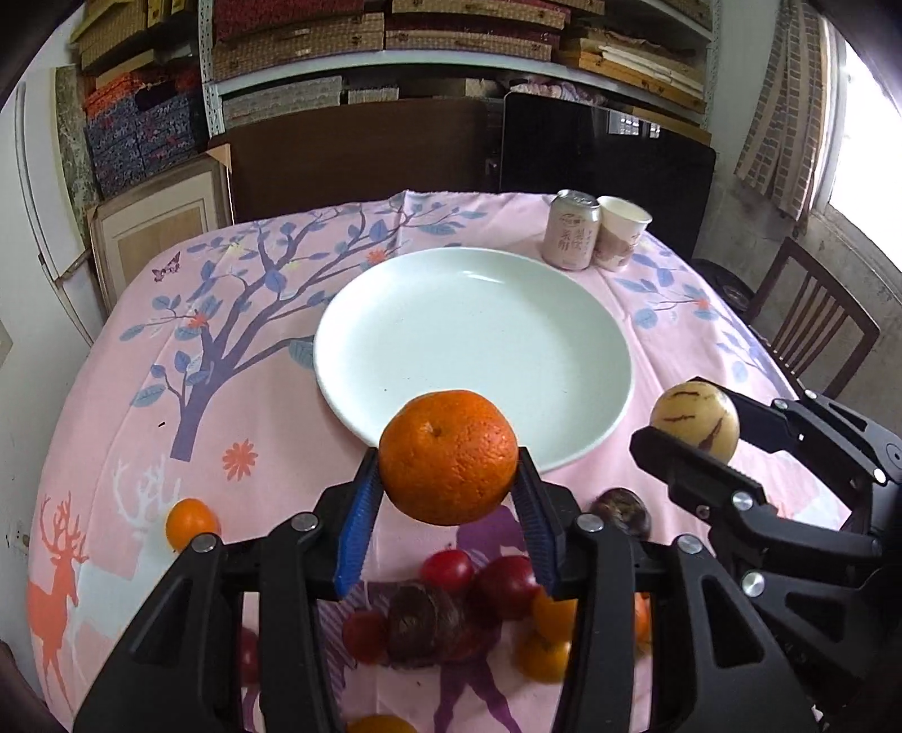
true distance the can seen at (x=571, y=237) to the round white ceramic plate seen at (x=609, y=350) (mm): 169
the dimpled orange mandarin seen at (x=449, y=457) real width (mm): 44
